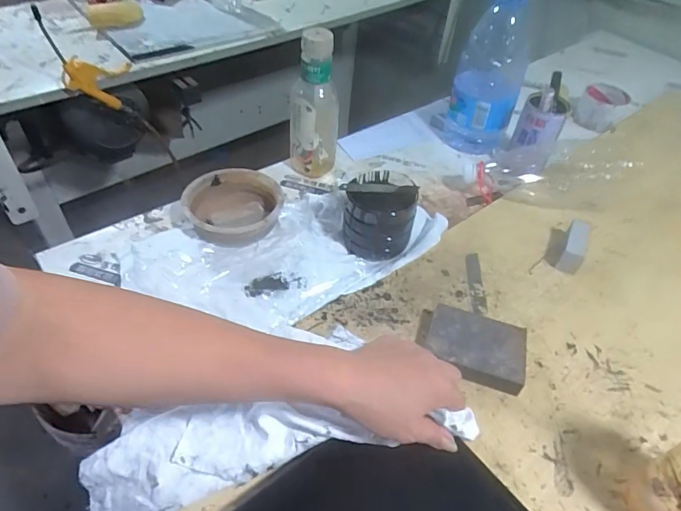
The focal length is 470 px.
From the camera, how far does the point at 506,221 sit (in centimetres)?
67.0

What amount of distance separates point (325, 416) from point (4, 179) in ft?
2.92

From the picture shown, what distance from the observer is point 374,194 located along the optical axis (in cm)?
60.3

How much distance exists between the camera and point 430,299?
1.846ft

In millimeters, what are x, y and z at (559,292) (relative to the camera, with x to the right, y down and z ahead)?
(274, 47, 589)

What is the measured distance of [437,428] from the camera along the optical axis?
15.60 inches

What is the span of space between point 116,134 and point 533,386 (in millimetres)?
982

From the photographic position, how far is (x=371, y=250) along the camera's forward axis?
613mm

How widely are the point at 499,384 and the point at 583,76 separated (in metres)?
0.86

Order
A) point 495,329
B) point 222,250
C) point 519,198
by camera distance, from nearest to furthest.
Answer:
1. point 495,329
2. point 222,250
3. point 519,198

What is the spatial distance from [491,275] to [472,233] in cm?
7.4

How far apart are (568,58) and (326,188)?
31.25 inches

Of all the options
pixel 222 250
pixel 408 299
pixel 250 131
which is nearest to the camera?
pixel 408 299

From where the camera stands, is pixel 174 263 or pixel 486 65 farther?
pixel 486 65

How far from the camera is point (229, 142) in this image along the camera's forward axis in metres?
1.76

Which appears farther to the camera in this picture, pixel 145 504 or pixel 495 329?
pixel 495 329

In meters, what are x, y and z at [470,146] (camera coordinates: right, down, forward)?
(0.222, -0.186, 0.806)

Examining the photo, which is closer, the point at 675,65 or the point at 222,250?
the point at 222,250

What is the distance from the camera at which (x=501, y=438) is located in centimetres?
45.1

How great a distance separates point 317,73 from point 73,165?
1.08 meters

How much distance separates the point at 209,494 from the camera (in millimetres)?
391

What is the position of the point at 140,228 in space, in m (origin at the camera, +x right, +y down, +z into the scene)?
(-0.271, -0.036, 0.639)

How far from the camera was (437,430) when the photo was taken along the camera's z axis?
1.297 ft
